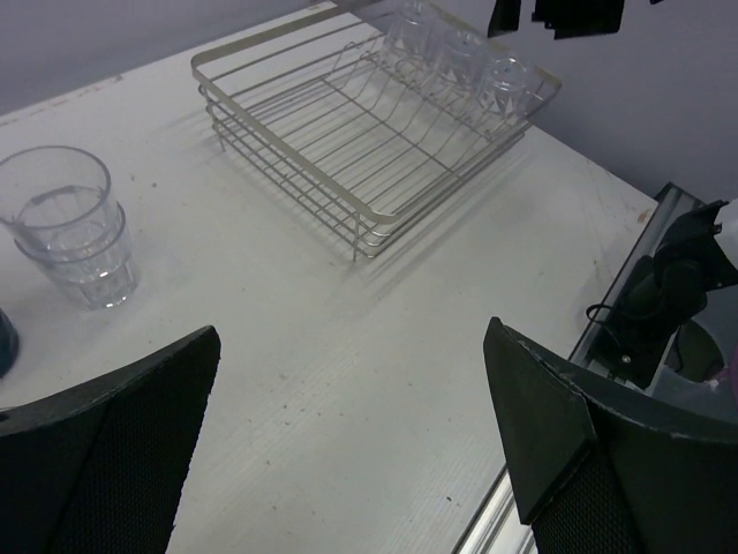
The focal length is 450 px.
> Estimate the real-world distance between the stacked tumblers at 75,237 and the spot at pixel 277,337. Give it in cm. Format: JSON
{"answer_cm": 19.2}
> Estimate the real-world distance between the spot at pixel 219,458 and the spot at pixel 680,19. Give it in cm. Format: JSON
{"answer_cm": 76.7}
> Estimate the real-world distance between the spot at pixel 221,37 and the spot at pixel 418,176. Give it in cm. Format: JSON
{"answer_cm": 44.6}
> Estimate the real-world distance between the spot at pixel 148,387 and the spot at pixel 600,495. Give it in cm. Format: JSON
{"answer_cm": 9.8}
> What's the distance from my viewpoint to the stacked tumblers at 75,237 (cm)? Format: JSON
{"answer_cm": 33.6}
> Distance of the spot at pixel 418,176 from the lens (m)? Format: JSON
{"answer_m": 0.616}
